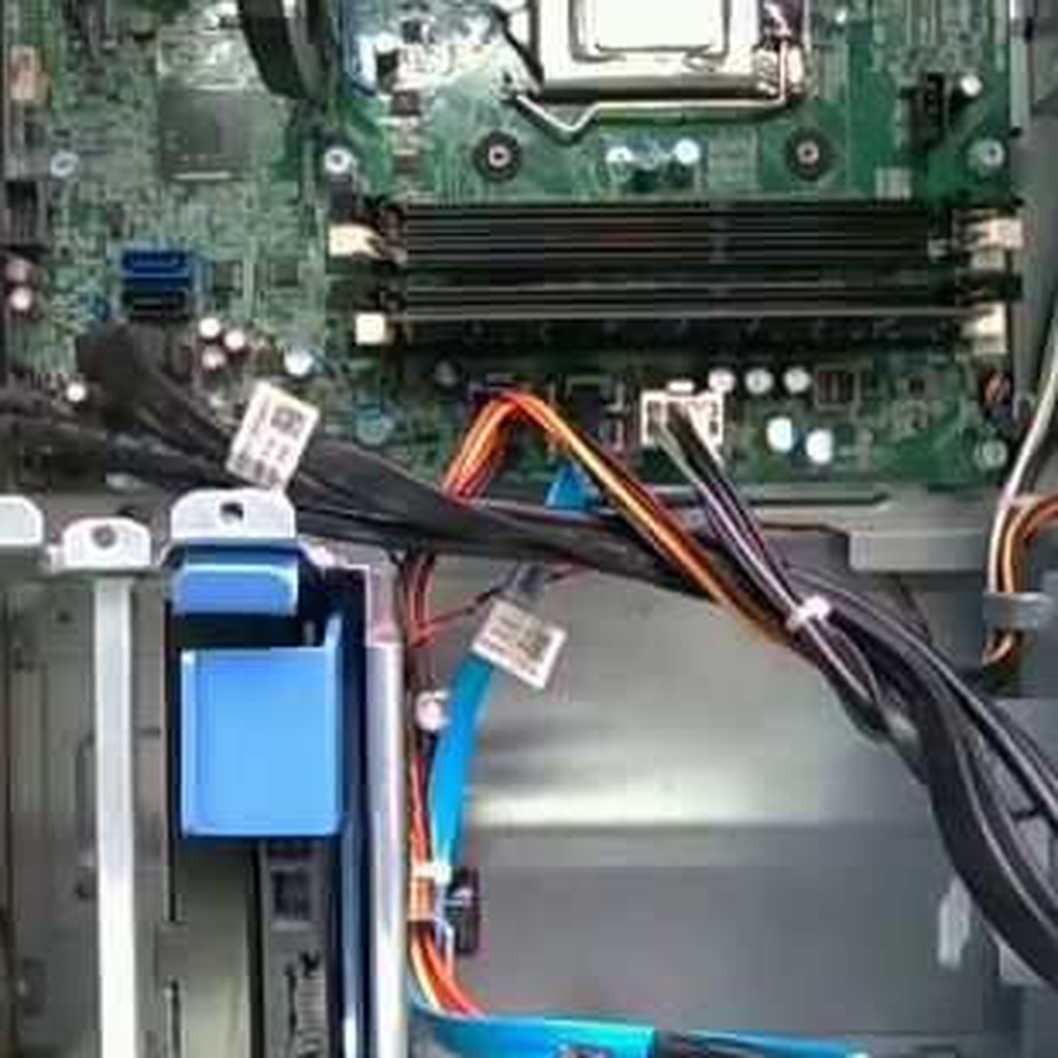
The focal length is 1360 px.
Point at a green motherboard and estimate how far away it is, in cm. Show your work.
Pixel: (148, 138)
Edge pixels: (5, 130), (1011, 130)
Size in the image = 1011 - 5 = 1006 px
Physical size ≈ 24.6 cm
Distance from the camera = focal length · physical size / size in the image = 1360 · 24.6 / 1006 = 33.3 cm
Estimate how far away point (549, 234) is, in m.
0.323
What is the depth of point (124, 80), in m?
0.330
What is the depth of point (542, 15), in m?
0.325
